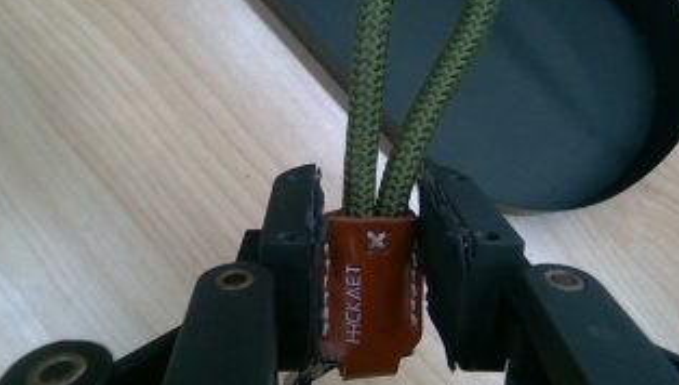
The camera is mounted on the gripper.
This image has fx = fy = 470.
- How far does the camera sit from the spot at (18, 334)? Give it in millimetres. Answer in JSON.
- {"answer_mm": 231}
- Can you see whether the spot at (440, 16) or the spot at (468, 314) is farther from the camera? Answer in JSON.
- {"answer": "spot at (440, 16)"}
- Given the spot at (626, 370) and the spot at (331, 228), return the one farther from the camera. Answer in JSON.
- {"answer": "spot at (331, 228)"}
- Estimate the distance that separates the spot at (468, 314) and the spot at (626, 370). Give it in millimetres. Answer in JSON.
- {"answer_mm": 27}
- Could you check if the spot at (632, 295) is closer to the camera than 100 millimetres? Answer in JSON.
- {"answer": false}
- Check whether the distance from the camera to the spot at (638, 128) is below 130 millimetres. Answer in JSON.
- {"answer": false}
